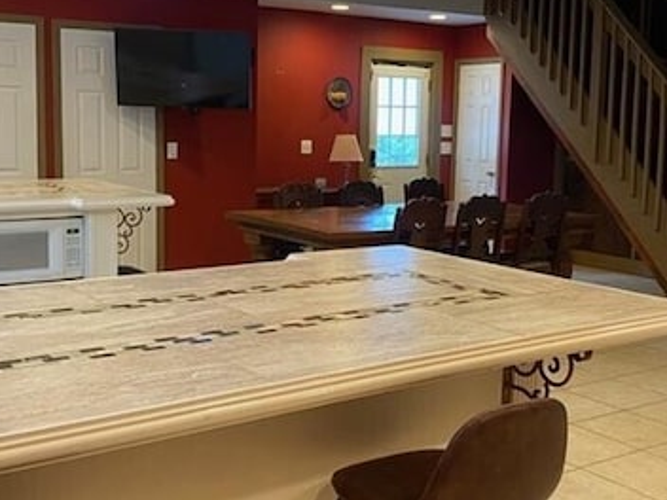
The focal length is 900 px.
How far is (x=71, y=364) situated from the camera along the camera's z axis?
4.73 ft

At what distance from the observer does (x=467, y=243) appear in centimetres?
504

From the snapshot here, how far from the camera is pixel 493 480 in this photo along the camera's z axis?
1.59 meters

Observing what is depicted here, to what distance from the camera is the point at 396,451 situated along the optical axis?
1967 mm

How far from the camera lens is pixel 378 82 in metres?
9.18

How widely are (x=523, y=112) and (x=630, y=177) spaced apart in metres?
2.70

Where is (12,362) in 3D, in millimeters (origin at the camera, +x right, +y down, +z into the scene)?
(-513, 180, 1448)

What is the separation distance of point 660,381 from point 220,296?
347 cm

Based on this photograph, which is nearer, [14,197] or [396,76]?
[14,197]

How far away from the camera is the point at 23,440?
1.12 metres

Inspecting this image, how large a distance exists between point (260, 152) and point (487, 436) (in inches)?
278

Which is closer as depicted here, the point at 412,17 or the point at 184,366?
the point at 184,366

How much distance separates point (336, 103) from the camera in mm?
8883

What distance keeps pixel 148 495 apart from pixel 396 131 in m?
8.03

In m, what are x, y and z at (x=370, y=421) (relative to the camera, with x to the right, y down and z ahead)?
(0.08, 0.36, 1.92)

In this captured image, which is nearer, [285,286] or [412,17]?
[285,286]

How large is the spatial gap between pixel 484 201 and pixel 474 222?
143mm

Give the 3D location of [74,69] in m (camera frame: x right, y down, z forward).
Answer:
(-1.86, -1.30, 6.46)

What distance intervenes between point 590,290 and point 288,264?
0.78m

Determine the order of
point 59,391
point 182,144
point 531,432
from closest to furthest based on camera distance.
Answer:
point 59,391
point 531,432
point 182,144

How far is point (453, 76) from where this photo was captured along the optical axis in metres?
9.67

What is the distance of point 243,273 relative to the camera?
89.9 inches

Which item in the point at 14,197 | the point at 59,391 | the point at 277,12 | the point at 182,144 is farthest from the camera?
the point at 277,12
